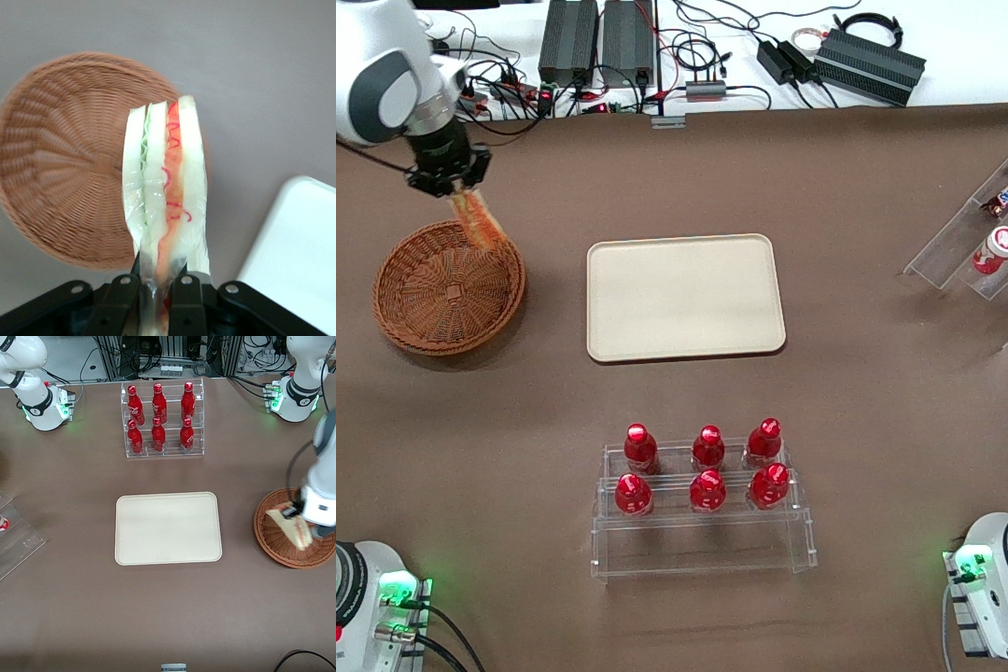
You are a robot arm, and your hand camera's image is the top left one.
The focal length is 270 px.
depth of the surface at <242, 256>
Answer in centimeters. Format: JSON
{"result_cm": 42.9}
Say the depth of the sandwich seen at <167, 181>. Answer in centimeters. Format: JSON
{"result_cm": 14.2}
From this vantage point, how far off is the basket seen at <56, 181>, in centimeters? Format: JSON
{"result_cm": 41.5}
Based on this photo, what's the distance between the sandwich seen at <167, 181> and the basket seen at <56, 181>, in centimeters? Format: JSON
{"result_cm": 32.0}
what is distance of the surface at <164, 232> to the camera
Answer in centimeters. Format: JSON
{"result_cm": 13.3}
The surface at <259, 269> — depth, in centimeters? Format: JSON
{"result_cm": 42.7}
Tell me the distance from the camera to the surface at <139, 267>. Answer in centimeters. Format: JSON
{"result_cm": 13.1}
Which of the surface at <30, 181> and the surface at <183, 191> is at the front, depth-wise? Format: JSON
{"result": "surface at <183, 191>"}
